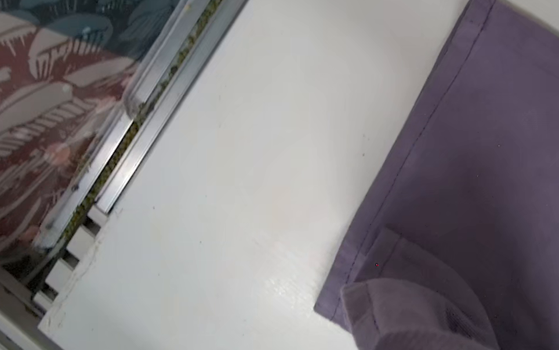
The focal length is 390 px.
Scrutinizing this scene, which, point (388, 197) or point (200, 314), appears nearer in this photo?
point (388, 197)

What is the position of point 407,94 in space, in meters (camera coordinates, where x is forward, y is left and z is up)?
(0.239, -0.083, 0.048)

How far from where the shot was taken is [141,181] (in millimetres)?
301

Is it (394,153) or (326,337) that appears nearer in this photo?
(394,153)

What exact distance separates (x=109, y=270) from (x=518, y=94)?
29.8 cm

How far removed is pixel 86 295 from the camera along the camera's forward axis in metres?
0.319

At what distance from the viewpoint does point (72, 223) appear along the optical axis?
14.92 inches

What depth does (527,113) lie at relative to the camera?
0.700ft

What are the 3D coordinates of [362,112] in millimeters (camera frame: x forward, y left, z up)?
(249, -55, 38)

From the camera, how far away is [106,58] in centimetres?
32.3

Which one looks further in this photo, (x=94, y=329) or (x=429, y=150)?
(x=94, y=329)

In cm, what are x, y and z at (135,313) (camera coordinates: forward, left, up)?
(30.7, 9.4, -9.0)

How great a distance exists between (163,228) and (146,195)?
24 millimetres

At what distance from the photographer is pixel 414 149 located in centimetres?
23.6

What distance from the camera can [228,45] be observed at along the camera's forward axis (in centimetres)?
27.6

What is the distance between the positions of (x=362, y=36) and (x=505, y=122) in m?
0.105

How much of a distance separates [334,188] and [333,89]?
61 millimetres

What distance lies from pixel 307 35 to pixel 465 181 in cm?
13.6

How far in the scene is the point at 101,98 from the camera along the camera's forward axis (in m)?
0.347

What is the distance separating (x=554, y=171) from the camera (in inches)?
8.23

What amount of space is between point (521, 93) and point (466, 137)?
43 millimetres

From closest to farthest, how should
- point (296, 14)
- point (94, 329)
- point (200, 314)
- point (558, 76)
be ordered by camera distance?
1. point (558, 76)
2. point (296, 14)
3. point (200, 314)
4. point (94, 329)

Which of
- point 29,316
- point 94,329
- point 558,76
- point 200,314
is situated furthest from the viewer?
point 29,316
